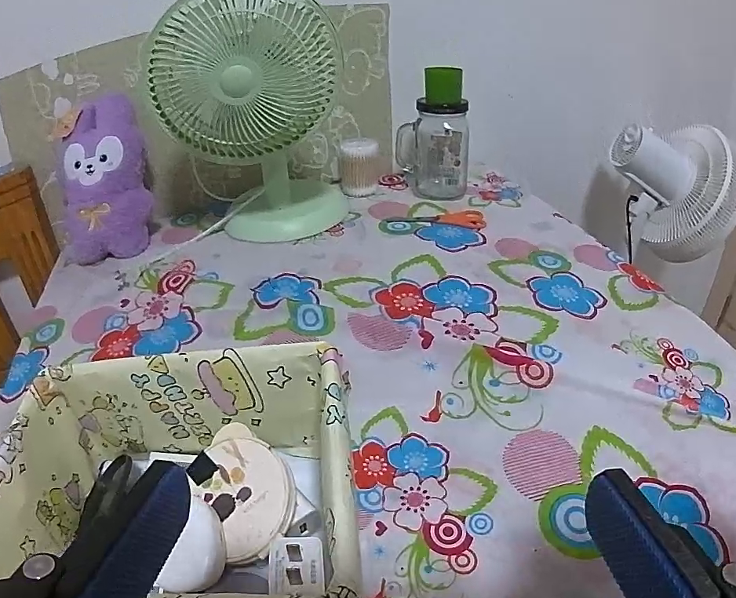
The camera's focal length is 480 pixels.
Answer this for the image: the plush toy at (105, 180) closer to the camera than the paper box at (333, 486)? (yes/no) No
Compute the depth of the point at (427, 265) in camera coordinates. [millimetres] Maybe 522 millimetres.
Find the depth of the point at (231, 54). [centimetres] The point at (231, 54) sits about 42.6 centimetres away.
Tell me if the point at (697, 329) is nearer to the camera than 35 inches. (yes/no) Yes
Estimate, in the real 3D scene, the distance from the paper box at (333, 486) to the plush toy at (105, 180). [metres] My estimate is 0.531 metres.
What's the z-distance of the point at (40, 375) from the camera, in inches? I'd say 9.9 inches.
